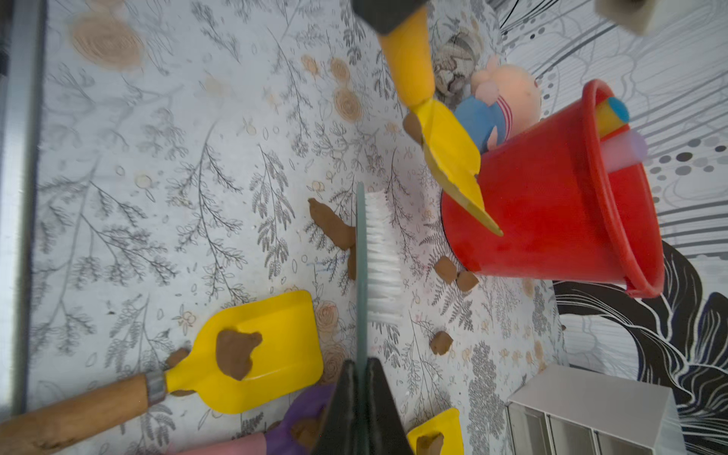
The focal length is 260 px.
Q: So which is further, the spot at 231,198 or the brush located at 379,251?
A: The spot at 231,198.
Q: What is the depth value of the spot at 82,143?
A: About 0.165 m.
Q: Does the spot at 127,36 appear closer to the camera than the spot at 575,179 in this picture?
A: Yes.
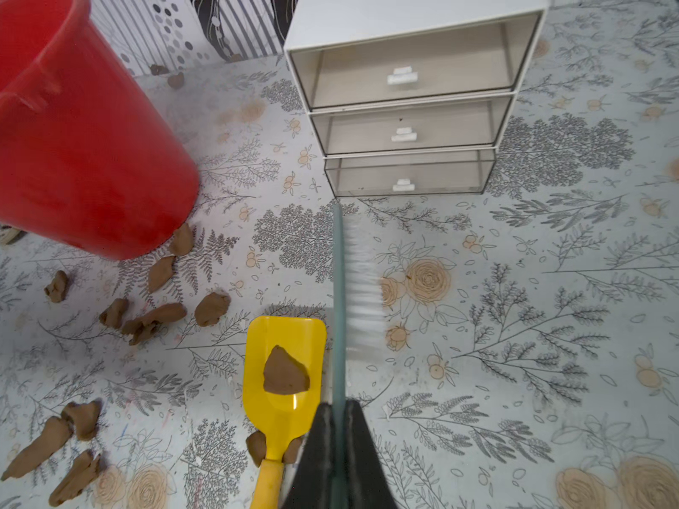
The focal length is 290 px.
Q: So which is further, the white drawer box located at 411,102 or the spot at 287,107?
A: The spot at 287,107.
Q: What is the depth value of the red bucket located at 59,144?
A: About 0.214 m.
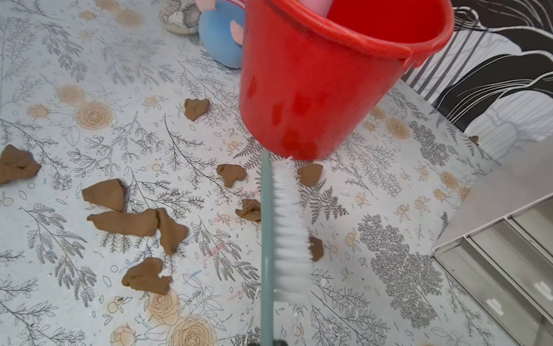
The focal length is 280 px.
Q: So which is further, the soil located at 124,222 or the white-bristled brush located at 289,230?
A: The soil.
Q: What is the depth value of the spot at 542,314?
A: About 0.290 m.
